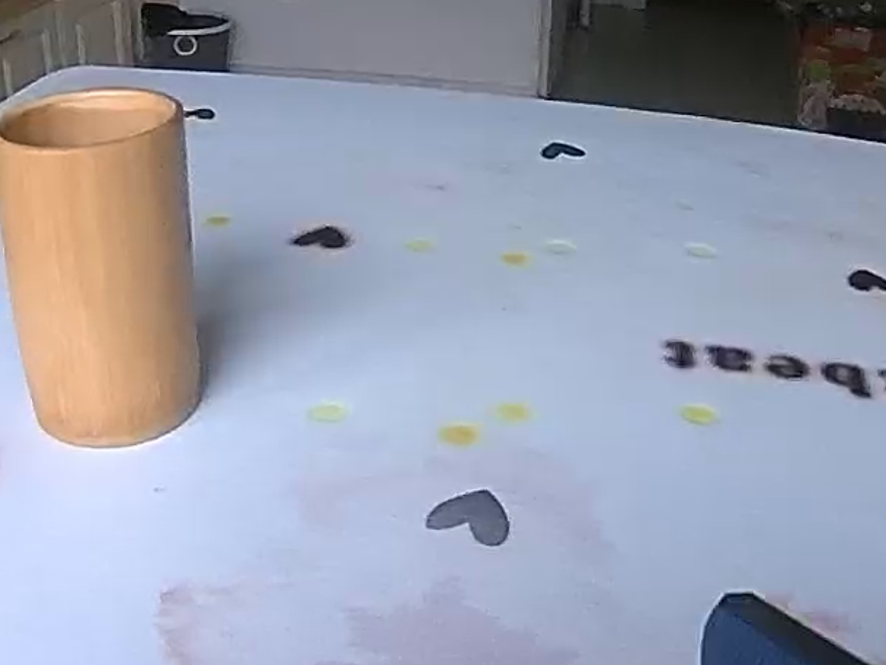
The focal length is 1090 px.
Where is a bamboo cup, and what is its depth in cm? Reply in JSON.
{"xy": [96, 290], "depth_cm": 36.8}
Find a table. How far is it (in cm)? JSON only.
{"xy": [493, 598], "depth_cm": 32.6}
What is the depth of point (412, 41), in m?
2.981
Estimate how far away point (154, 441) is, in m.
0.400
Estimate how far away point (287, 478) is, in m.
0.382
